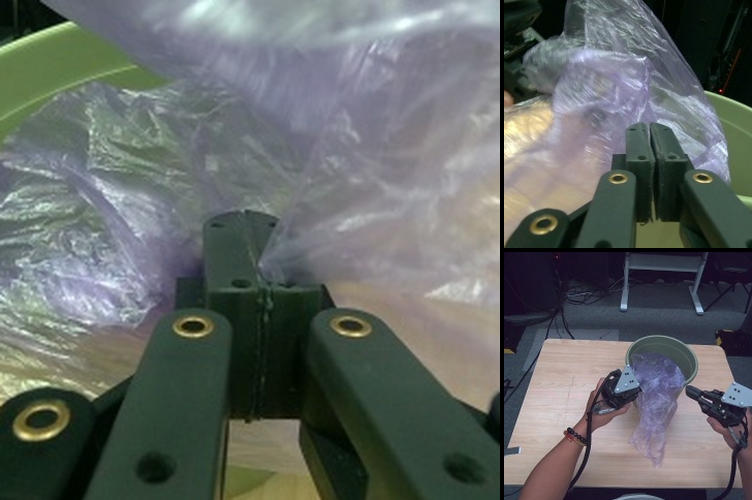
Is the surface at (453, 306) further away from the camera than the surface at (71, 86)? no
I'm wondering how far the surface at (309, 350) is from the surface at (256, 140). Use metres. around 0.089 metres
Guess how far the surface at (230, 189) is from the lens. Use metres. around 0.144 metres
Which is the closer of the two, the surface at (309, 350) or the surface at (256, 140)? the surface at (309, 350)
